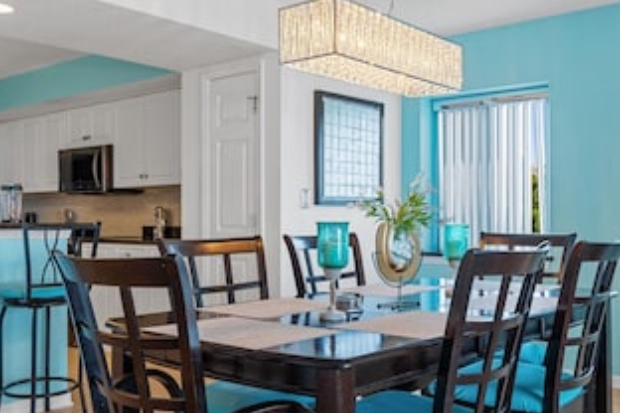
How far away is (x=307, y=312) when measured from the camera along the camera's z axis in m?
2.35

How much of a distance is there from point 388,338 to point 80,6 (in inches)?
101

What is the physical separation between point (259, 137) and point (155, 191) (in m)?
2.05

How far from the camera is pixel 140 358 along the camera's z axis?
1.53 m

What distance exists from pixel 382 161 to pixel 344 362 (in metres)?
3.85

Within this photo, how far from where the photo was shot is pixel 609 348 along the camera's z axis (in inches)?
119

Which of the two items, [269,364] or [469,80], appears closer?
[269,364]

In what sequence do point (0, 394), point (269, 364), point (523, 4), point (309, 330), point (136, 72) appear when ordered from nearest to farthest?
point (269, 364), point (309, 330), point (0, 394), point (523, 4), point (136, 72)

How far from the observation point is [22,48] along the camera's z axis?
5612mm

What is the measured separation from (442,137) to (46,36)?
2.84 metres

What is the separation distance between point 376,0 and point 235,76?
108cm

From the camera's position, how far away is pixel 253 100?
468cm

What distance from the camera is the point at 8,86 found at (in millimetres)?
6757

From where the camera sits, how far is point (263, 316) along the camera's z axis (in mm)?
2243

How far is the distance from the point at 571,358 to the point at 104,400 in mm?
3267

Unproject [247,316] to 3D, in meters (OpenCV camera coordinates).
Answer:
(-0.20, 0.35, 2.25)

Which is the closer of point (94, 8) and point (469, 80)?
point (94, 8)

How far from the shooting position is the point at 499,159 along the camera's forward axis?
5.00m

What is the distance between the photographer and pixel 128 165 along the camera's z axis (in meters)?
6.08

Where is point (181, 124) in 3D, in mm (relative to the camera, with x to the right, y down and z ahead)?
(-945, -609, 5264)

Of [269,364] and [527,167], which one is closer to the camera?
[269,364]

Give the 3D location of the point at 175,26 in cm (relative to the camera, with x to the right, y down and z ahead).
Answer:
(-74, -99, 395)

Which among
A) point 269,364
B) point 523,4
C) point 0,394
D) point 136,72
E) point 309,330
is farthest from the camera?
point 136,72
